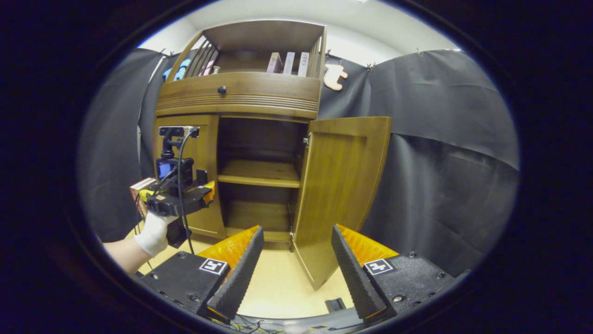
- camera-nearest of the spot at pixel (412, 205) and the spot at pixel (345, 194): The spot at pixel (345, 194).
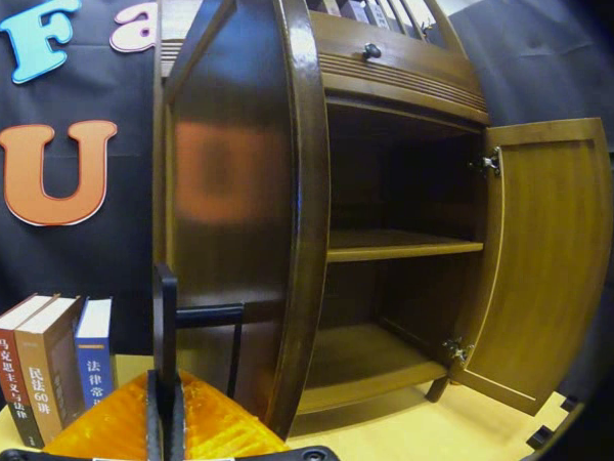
- camera-nearest of the spot at pixel (406, 170) and the spot at pixel (337, 72): The spot at pixel (337, 72).
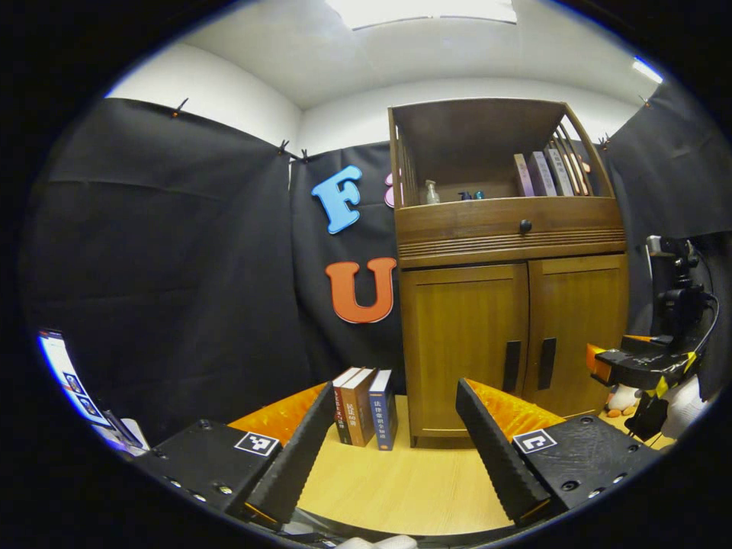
- camera-nearest of the spot at pixel (249, 123) and the spot at pixel (528, 440): The spot at pixel (528, 440).
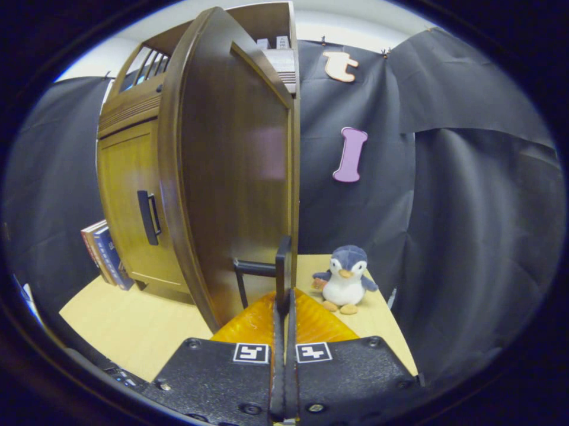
- camera-nearest of the spot at pixel (153, 140) and the spot at pixel (224, 123): The spot at pixel (224, 123).
